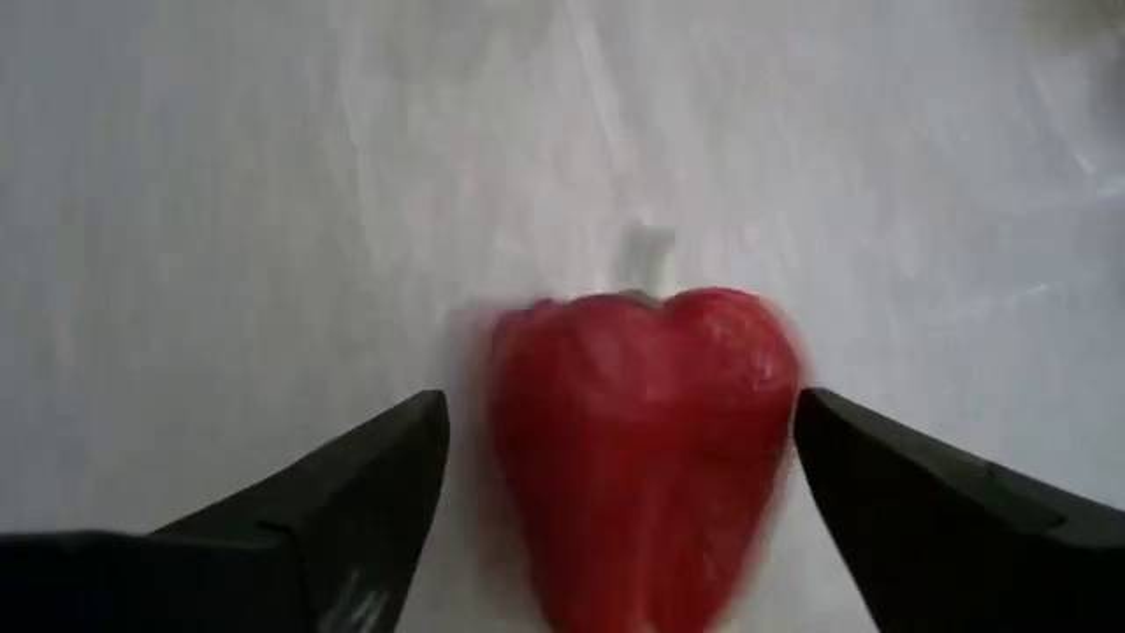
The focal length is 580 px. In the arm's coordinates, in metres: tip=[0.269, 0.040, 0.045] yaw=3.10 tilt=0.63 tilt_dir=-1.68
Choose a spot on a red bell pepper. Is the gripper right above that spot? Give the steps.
Red bell pepper: at (642, 447)
Where the gripper would land: (620, 418)
Gap right in the picture ≈ 0.004 m
Gap up in the picture ≈ -0.006 m
Picture right, in the arm's axes = (cos(yaw), sin(yaw)) = (cos(3.10), sin(3.10)) = (-0.999, 0.042)
Picture up, in the arm's axes = (-sin(yaw), cos(yaw)) = (-0.042, -0.999)
Move = gap right · picture right + gap up · picture up = 0.004 · (-0.999, 0.042) + (-0.006) · (-0.042, -0.999) = (-0.004, 0.006) m
Goal = tip + move = (0.269, 0.040) + (-0.004, 0.006) = (0.265, 0.046) m
Length of the move = √((-0.004)² + 0.006²) = 0.007 m
Lined up (within 0.02 m)? 0.007 < 0.02, so yes
